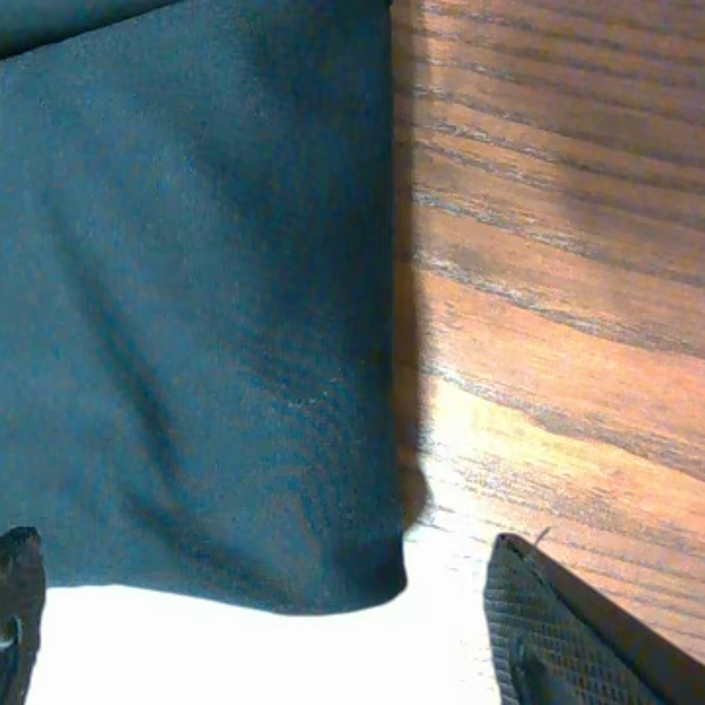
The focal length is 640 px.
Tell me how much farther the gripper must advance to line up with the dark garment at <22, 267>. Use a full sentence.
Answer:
Only counting the approach direction, the dark garment at <22, 267> is forward of the fingertip plane by 0.103m.
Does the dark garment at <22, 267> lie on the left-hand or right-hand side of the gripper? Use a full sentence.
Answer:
To grasp the dark garment at <22, 267>, the jaws have to slide left.
